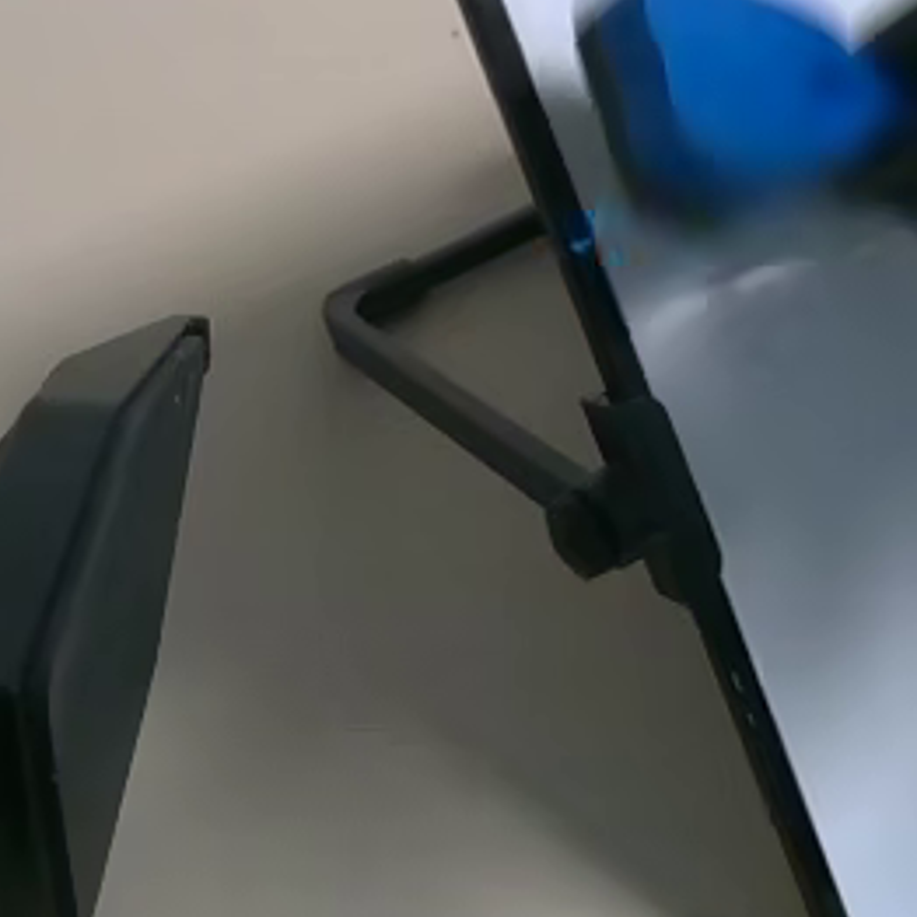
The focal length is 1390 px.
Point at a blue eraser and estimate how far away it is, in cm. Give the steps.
Location: (736, 103)
Opposite edges: (625, 172), (816, 14)
Size in the image = √((816 - 625)² + (172 - 14)²) = 248 px
Actual size ≈ 3.6 cm
Depth = focal length · actual size / size in the image = 1390 · 3.6 / 248 = 20.2 cm
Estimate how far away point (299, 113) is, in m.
0.337
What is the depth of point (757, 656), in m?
0.224
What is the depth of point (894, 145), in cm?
20.5
